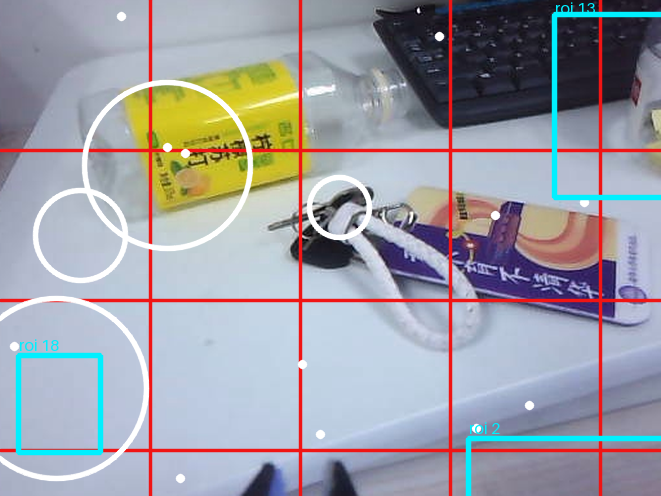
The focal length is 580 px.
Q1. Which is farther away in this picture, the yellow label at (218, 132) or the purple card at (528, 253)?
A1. The yellow label

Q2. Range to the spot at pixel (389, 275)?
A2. 239 mm

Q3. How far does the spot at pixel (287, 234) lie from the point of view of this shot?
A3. 289 mm

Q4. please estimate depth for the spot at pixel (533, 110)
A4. 365 mm

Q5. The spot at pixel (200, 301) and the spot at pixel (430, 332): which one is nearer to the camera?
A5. The spot at pixel (430, 332)

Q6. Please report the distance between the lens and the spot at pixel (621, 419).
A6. 254 mm

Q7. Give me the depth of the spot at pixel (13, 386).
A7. 232 mm

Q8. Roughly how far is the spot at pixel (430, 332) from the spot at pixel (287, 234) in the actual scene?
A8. 97 mm

